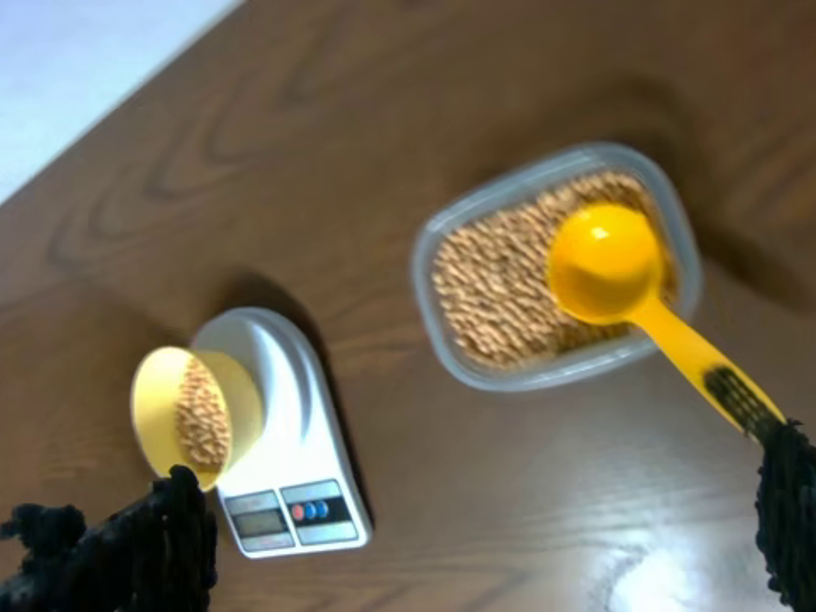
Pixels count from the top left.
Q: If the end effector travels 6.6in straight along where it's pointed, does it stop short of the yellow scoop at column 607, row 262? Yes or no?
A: Yes
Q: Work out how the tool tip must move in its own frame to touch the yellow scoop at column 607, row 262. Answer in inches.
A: Right by 3.1in, then down by 1.5in, then forward by 8.8in
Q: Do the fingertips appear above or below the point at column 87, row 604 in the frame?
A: Above
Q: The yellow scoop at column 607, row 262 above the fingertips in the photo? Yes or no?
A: Yes
